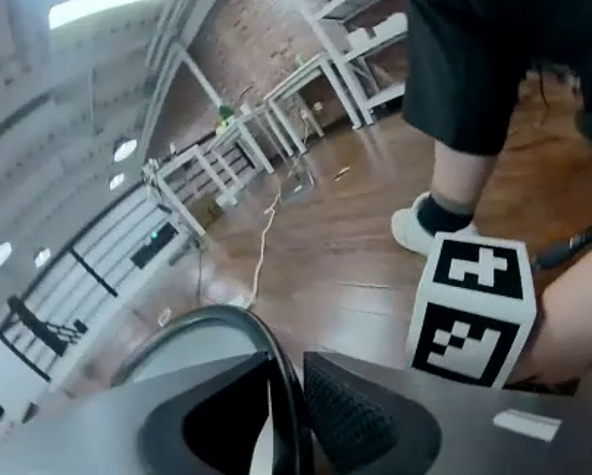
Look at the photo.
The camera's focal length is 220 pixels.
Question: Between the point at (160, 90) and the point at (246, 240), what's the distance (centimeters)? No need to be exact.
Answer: 459 cm

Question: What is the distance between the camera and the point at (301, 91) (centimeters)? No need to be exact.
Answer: 254 cm

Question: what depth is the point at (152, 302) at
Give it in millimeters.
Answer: 1427 mm

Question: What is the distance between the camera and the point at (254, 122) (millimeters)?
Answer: 3256 mm

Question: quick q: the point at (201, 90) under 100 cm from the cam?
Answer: no

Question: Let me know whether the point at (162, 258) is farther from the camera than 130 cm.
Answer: yes

